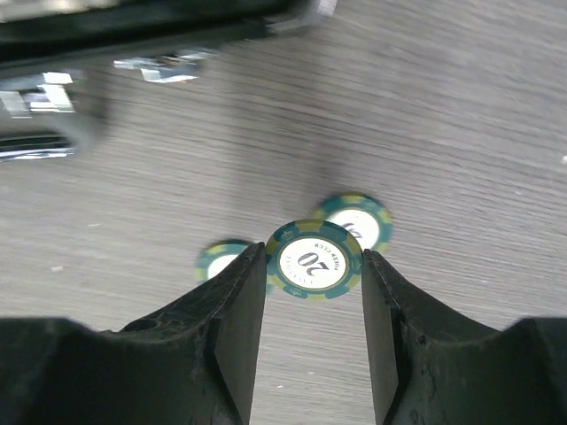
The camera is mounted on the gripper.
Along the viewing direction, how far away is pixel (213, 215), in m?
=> Its depth is about 0.18 metres.
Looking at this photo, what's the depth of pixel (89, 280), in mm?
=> 208 millimetres.
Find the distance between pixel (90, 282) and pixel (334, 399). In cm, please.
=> ~16 centimetres
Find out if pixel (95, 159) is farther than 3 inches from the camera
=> yep
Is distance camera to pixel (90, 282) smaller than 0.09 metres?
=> nope
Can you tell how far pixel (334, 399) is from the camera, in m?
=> Approximately 0.25 metres.
